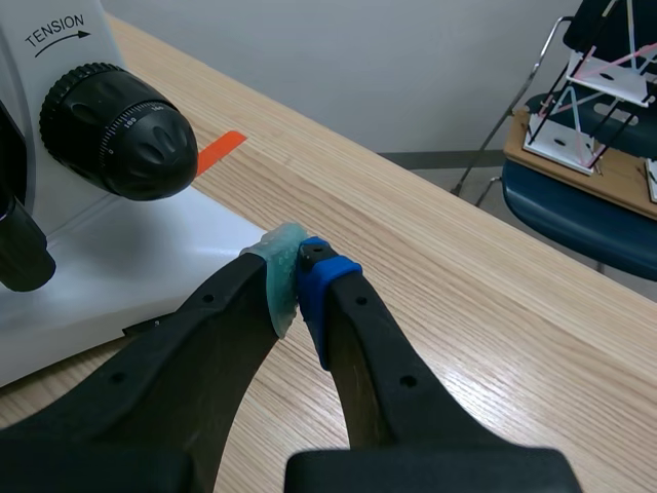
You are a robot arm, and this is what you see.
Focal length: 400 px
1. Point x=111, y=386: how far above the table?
approx. 193 mm
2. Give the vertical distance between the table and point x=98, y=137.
approx. 138 mm
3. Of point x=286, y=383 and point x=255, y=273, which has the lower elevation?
point x=286, y=383
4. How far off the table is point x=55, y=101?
approx. 143 mm
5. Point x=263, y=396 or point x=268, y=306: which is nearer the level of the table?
point x=263, y=396
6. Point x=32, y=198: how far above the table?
approx. 96 mm
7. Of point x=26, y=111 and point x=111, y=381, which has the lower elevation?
point x=26, y=111
